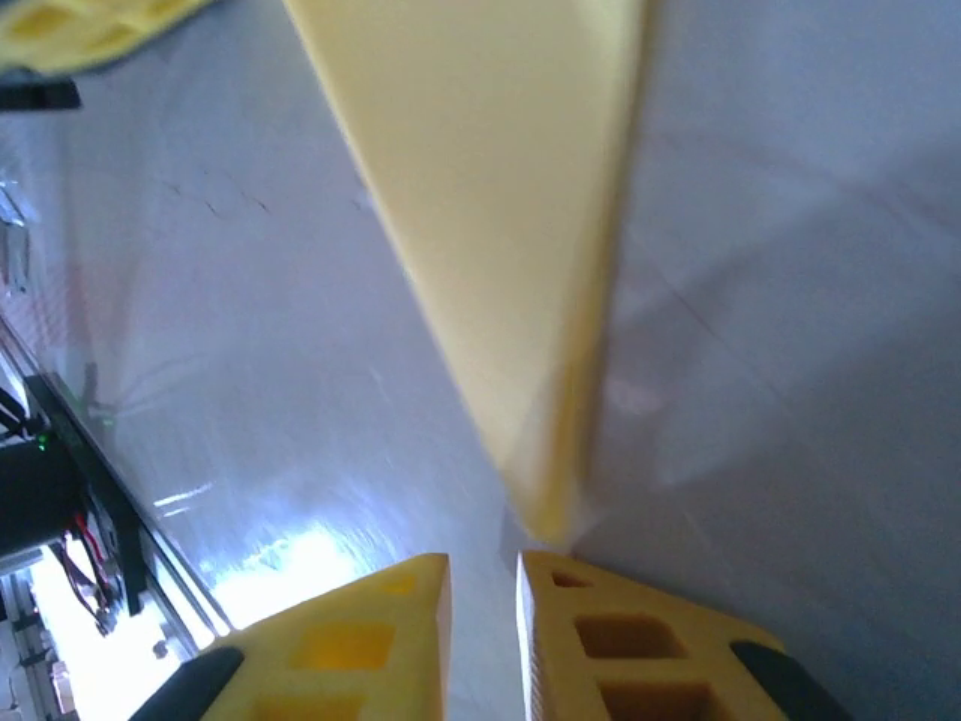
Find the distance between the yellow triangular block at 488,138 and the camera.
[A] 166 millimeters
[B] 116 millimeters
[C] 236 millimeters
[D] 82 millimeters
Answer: [D] 82 millimeters
